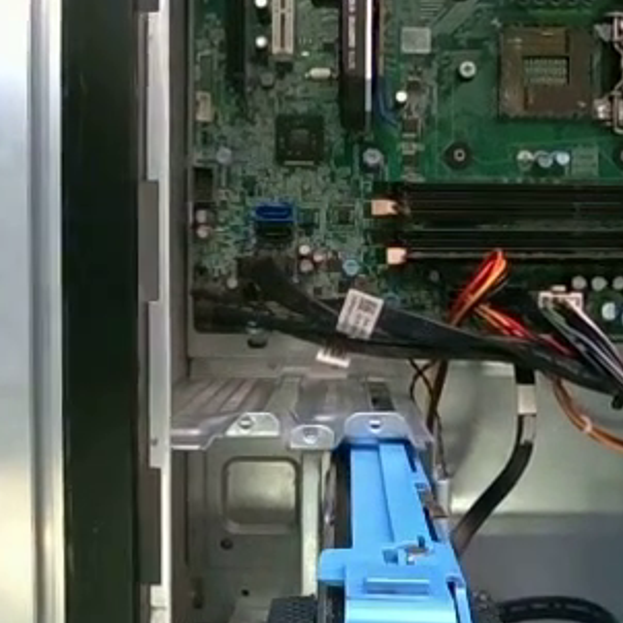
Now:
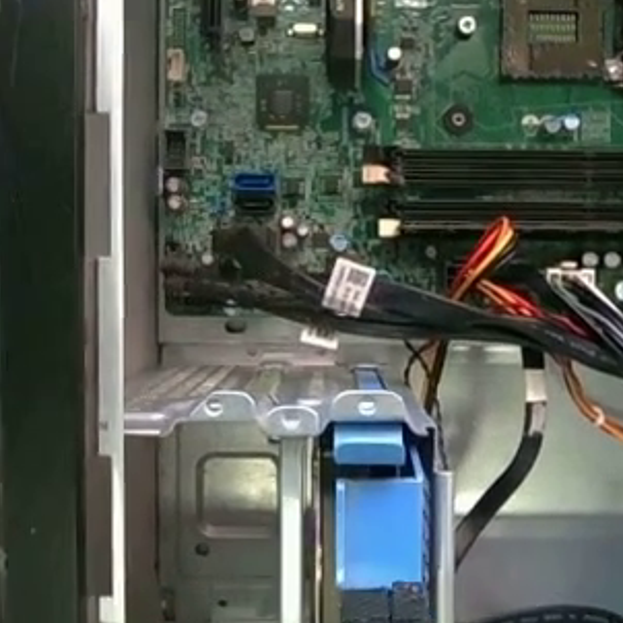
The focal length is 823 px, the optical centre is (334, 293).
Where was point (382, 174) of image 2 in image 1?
[390, 207]
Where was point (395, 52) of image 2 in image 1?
[401, 95]
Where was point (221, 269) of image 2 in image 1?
[244, 292]
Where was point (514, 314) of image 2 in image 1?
[508, 336]
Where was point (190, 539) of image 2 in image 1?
[216, 534]
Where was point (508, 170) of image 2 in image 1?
[504, 201]
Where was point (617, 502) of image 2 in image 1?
[603, 502]
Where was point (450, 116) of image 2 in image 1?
[452, 152]
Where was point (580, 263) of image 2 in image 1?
[569, 286]
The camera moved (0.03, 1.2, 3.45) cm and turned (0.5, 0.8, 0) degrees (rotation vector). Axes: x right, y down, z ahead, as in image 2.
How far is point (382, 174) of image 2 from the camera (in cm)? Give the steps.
In image 1: (390, 207)
Lens distortion: small
Corrected for the turn = (390, 207) rotated by (-0.5, -0.8, 0) degrees = (378, 214)
Disparity in y = 214 - 174 = 40 px
Pixels from centre = 214 - 293 = -79 px
Depth = (focal length * move down - pixels from centre * move ahead) / disparity = (823 * 1.2 - (-79) * 3.45) / 40 = (987.6 - (-272.55)) / 40 = 1260.15 / 40 = 31.5 cm
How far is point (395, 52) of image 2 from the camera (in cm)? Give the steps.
In image 1: (401, 95)
Lens distortion: small
Corrected for the turn = (401, 95) rotated by (-0.5, -0.8, 0) degrees = (389, 103)
Disparity in y = 103 - 52 = 51 px
Pixels from centre = 103 - 293 = -190 px
Depth = (focal length * move down - pixels from centre * move ahead) / disparity = (823 * 1.2 - (-190) * 3.45) / 51 = (987.6 - (-655.5)) / 51 = 1643.1 / 51 = 32.2 cm
